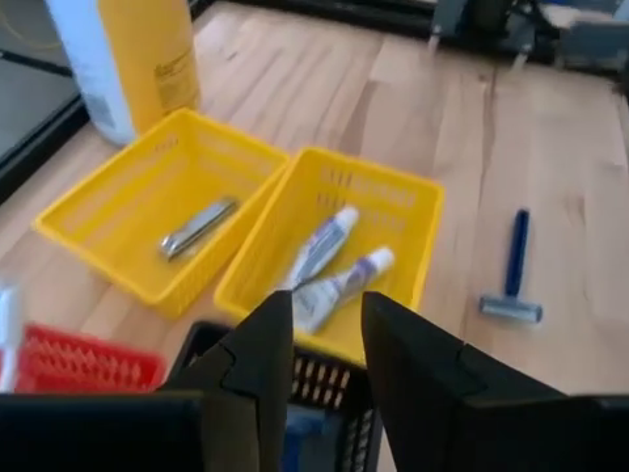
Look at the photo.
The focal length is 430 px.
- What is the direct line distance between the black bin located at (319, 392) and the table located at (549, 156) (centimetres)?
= 34.3
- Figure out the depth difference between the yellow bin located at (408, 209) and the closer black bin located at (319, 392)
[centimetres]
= 8.0
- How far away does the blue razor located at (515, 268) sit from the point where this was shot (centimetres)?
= 33.7
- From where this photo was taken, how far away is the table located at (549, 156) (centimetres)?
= 43.6
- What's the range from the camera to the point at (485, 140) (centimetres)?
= 44.4
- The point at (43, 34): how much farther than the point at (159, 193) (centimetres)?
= 166.1
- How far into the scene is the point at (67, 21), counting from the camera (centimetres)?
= 30.7
